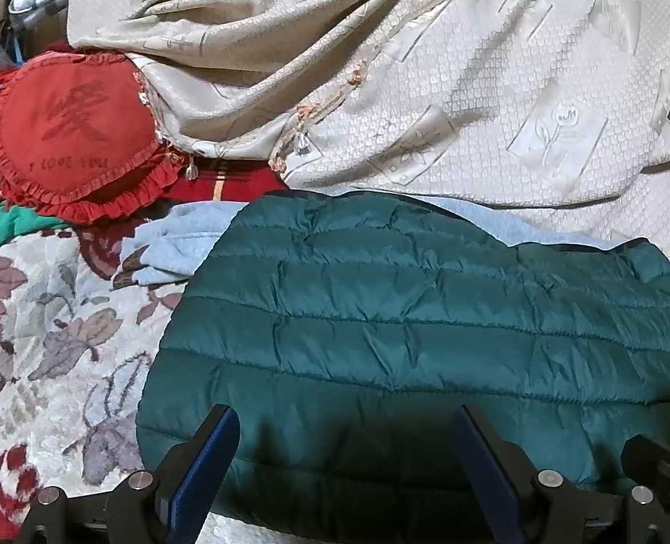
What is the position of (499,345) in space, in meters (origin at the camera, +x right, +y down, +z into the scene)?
(0.084, 0.036, 0.162)

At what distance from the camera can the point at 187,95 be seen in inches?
17.87

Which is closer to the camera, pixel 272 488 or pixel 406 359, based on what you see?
pixel 272 488

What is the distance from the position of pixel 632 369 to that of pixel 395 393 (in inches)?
6.04

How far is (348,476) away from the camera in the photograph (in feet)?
0.426

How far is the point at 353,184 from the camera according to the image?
473 mm

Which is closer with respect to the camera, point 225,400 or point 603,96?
point 225,400

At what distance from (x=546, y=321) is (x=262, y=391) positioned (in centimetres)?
15.7

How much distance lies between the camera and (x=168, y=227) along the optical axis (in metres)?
0.413

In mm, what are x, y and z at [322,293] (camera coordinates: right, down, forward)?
(-7, 12, 199)

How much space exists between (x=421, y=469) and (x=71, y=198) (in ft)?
1.786

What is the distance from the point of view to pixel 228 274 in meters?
0.222

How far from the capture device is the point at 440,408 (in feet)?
0.469

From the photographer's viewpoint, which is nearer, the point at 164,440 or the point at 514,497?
the point at 514,497

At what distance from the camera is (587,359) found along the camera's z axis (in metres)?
0.151

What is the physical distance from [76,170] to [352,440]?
0.524 m

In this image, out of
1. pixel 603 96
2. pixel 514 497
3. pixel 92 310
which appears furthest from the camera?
pixel 603 96

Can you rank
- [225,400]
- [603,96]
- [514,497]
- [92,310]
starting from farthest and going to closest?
[603,96], [92,310], [225,400], [514,497]

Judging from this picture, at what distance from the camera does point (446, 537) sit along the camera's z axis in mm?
117

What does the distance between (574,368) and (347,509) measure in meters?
0.136

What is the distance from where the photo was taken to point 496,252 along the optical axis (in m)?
0.230

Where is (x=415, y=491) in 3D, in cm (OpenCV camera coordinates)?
(3.4, 9.2, 12.4)

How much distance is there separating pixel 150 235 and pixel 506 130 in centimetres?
52.3
